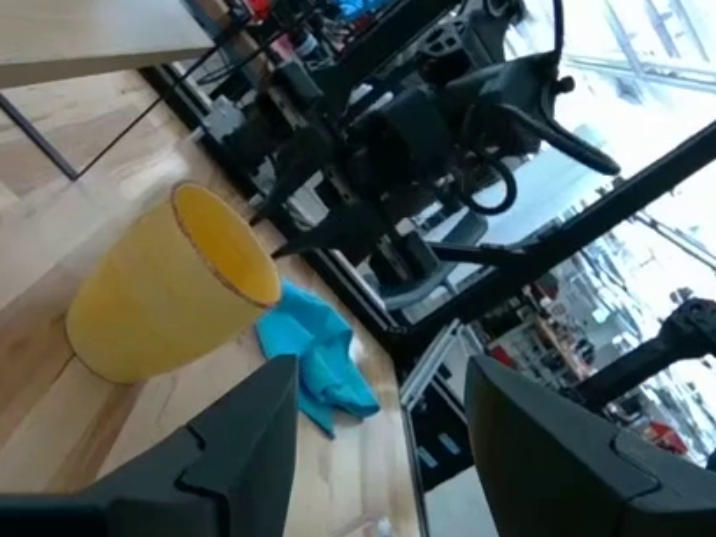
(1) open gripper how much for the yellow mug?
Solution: 0.076 m
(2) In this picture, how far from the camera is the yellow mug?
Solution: 0.292 m
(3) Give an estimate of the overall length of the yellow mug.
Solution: 0.122 m
